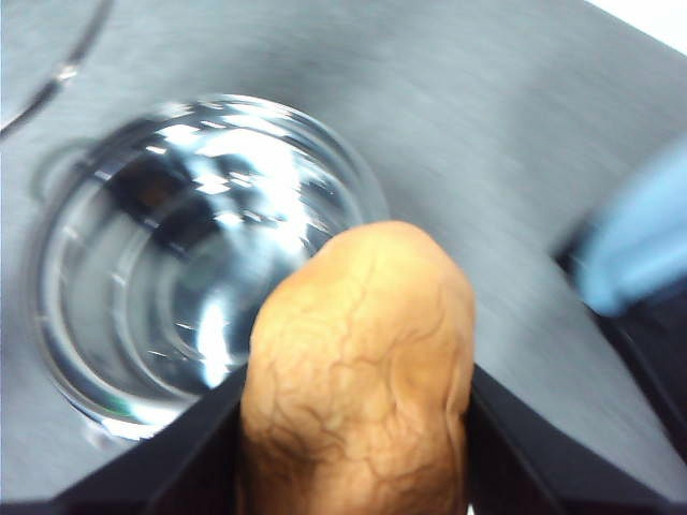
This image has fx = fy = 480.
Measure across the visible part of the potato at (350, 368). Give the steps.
True size: about 4.3 cm
Opposite edges: (248, 366), (471, 372)
Size in the image = sqrt((471 - 248)^2 + (372 - 366)^2) = 223 px
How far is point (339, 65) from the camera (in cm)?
53.6
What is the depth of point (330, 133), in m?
0.339
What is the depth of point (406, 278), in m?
0.091
